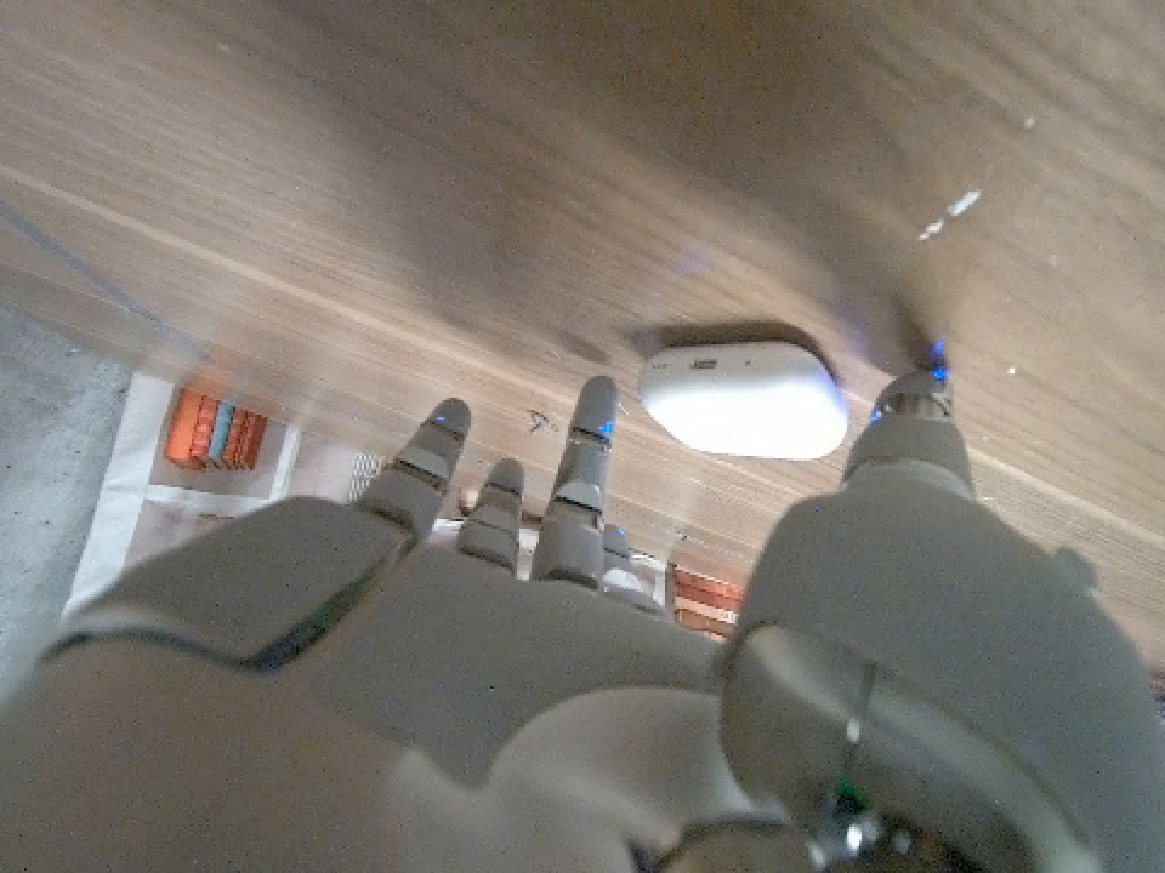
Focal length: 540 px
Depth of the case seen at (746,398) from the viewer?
14.9 cm

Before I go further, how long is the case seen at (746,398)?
5.8 cm

